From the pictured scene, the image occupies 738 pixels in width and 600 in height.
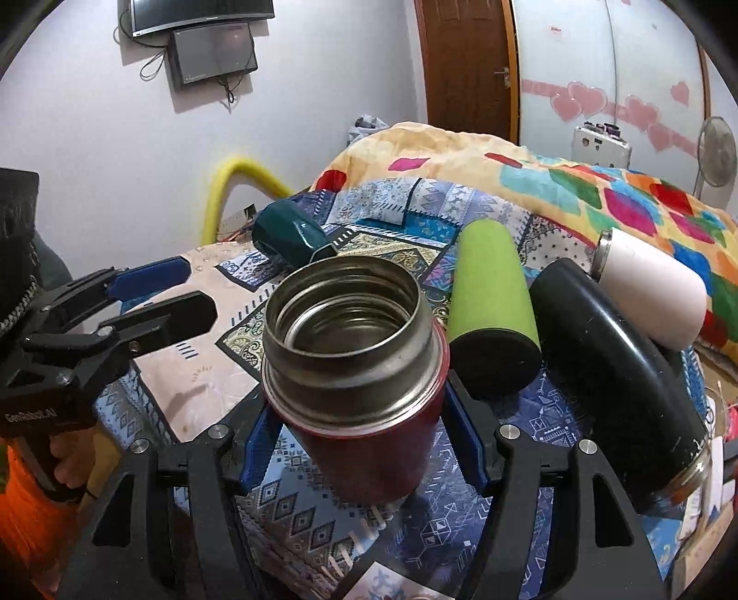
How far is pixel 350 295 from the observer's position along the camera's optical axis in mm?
102

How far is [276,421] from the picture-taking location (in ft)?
0.312

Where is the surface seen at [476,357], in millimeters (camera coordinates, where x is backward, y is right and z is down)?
(-156, 68, 30)

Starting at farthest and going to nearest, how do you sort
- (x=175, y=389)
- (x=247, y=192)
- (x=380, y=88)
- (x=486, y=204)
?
(x=380, y=88) → (x=247, y=192) → (x=486, y=204) → (x=175, y=389)

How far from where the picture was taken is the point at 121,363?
0.077 metres

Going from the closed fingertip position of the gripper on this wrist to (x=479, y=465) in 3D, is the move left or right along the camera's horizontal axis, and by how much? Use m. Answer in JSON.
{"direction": "right", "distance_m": 0.031}

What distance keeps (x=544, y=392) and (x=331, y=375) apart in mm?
180

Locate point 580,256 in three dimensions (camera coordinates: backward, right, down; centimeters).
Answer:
(-38.8, 38.6, -8.8)

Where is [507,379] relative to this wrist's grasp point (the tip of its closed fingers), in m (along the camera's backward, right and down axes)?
(-0.028, 0.090, 0.009)

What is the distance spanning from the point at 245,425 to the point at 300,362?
32mm

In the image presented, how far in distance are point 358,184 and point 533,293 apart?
0.575 m

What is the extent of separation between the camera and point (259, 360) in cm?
23.1

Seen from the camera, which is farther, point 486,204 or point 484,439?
point 486,204

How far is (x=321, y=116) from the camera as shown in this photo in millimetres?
1427

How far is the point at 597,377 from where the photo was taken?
0.135 meters

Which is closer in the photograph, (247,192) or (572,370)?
(572,370)

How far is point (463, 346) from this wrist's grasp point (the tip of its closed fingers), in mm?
64

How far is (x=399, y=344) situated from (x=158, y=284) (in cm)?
15.6

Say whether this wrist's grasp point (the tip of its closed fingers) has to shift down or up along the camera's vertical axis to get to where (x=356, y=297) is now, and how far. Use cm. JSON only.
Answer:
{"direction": "up", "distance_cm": 4.0}

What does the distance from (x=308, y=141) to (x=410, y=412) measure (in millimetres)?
1697

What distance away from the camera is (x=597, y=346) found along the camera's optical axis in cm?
13.7

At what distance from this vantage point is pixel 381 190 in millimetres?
574

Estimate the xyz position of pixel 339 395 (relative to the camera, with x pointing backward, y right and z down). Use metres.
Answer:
(-0.069, -0.005, 0.022)

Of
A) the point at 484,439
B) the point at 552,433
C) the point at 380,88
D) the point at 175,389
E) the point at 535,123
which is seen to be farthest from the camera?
the point at 380,88

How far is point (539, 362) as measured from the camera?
143 millimetres

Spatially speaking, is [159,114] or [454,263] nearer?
[454,263]

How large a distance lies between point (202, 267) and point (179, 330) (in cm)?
48.5
